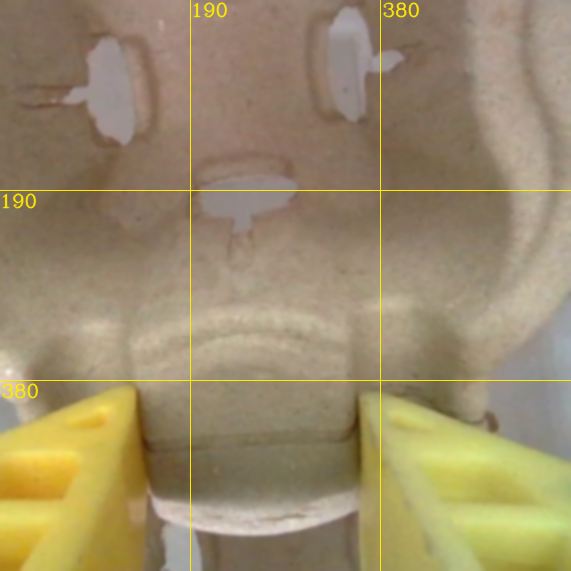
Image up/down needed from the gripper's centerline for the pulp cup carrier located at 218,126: up
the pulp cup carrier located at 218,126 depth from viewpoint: 121mm
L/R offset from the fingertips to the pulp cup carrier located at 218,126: left 7mm
